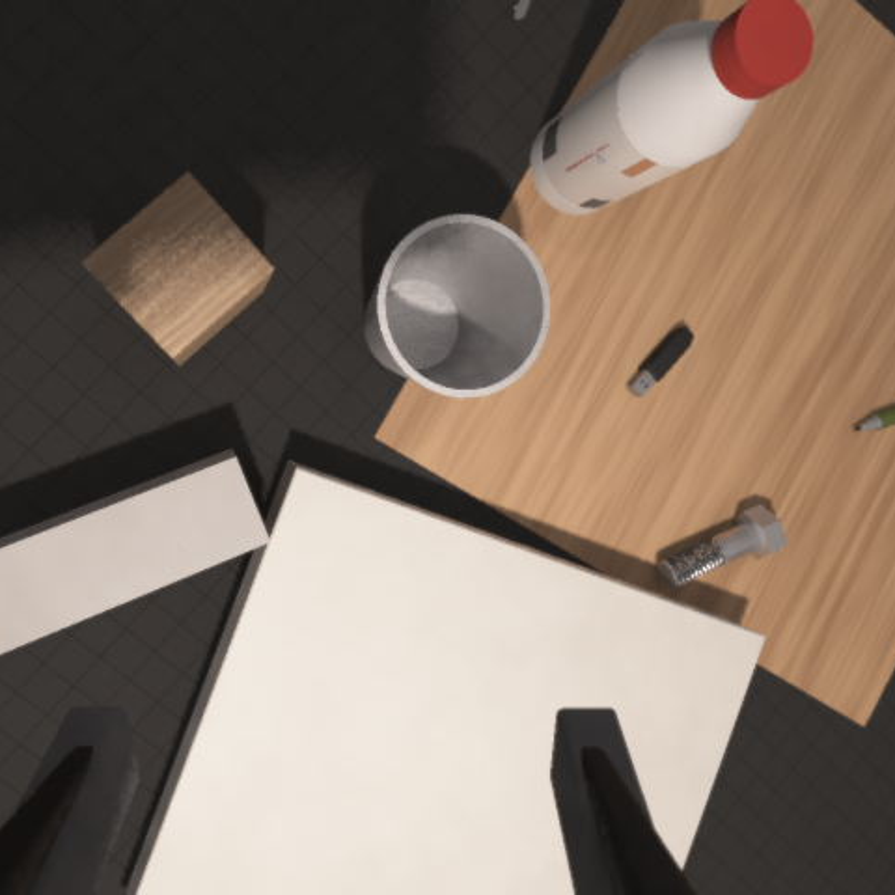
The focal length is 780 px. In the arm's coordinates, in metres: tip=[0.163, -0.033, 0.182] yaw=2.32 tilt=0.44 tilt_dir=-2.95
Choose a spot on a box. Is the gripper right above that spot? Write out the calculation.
Box: pixel (426, 709)
Where the gripper would land: (261, 531)
Gap right in the image ≈ 0.074 m
Gap up in the image ≈ -0.088 m
Image right, in the arm's axes = (cos(yaw), sin(yaw)) = (cos(2.32), sin(2.32)) = (-0.681, 0.732)
Image up, in the arm's axes = (-sin(yaw), cos(yaw)) = (-0.732, -0.681)
Move = gap right × image right + gap up × image up = 0.074 × (-0.681, 0.732) + (-0.088) × (-0.732, -0.681) = (0.014, 0.114) m
Goal = tip + move = (0.163, -0.033) + (0.014, 0.114) = (0.177, 0.081) m
Distance to move = √(0.014² + 0.114²) = 0.115 m
Lined up (within 0.02 m)? 0.115 ≥ 0.02, so no
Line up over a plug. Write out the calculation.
Plug: pixel (660, 360)
Where the gripper would land: (261, 531)
Gap right in the image ≈ 0.207 m
Gap up in the image ≈ 0.073 m
Image right, in the arm's axes = (cos(yaw), sin(yaw)) = (cos(2.32), sin(2.32)) = (-0.681, 0.732)
Image up, in the arm's axes = (-sin(yaw), cos(yaw)) = (-0.732, -0.681)
Move = gap right × image right + gap up × image up = 0.207 × (-0.681, 0.732) + 0.073 × (-0.732, -0.681) = (-0.194, 0.102) m
Goal = tip + move = (0.163, -0.033) + (-0.194, 0.102) = (-0.031, 0.069) m
Distance to move = √((-0.194)² + 0.102²) = 0.219 m
Lined up before the move (within 0.02 m)? 0.219 ≥ 0.02, so no
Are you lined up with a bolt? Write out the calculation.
Bolt: pixel (726, 547)
Where the gripper would land: (261, 531)
Gap right in the image ≈ 0.242 m
Gap up in the image ≈ -0.024 m
Image right, in the arm's axes = (cos(yaw), sin(yaw)) = (cos(2.32), sin(2.32)) = (-0.681, 0.732)
Image up, in the arm's axes = (-sin(yaw), cos(yaw)) = (-0.732, -0.681)
Move = gap right × image right + gap up × image up = 0.242 × (-0.681, 0.732) + (-0.024) × (-0.732, -0.681) = (-0.147, 0.193) m
Goal = tip + move = (0.163, -0.033) + (-0.147, 0.193) = (0.016, 0.160) m
Distance to move = √((-0.147)² + 0.193²) = 0.243 m
Lined up (within 0.02 m)? 0.243 ≥ 0.02, so no
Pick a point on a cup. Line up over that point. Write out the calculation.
Cup: pixel (459, 306)
Where the gripper would land: (261, 531)
Gap right in the image ≈ 0.098 m
Gap up in the image ≈ 0.098 m
Image right, in the arm's axes = (cos(yaw), sin(yaw)) = (cos(2.32), sin(2.32)) = (-0.681, 0.732)
Image up, in the arm's axes = (-sin(yaw), cos(yaw)) = (-0.732, -0.681)
Move = gap right × image right + gap up × image up = 0.098 × (-0.681, 0.732) + 0.098 × (-0.732, -0.681) = (-0.138, 0.005) m
Goal = tip + move = (0.163, -0.033) + (-0.138, 0.005) = (0.025, -0.028) m
Distance to move = √((-0.138)² + 0.005²) = 0.138 m
Lined up before the move (within 0.02 m)? 0.138 ≥ 0.02, so no
